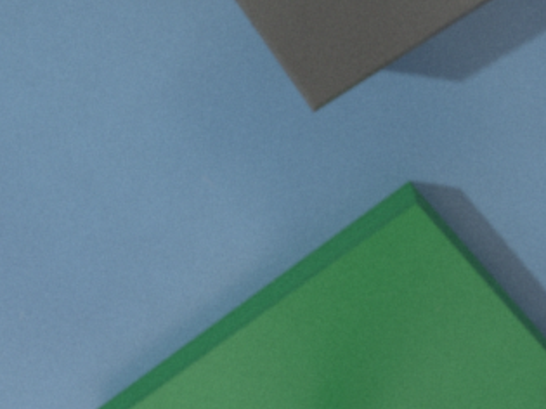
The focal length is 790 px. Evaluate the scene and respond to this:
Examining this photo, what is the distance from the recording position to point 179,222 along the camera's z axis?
0.449ft

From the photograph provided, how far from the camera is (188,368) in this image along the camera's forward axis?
0.457 feet

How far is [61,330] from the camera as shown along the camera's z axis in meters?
0.147

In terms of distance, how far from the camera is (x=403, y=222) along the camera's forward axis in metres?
0.125

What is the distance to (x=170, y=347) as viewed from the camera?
14.8cm

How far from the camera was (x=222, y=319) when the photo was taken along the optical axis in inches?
5.67

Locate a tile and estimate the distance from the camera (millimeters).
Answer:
(377, 396), 141 millimeters

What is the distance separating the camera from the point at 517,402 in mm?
141
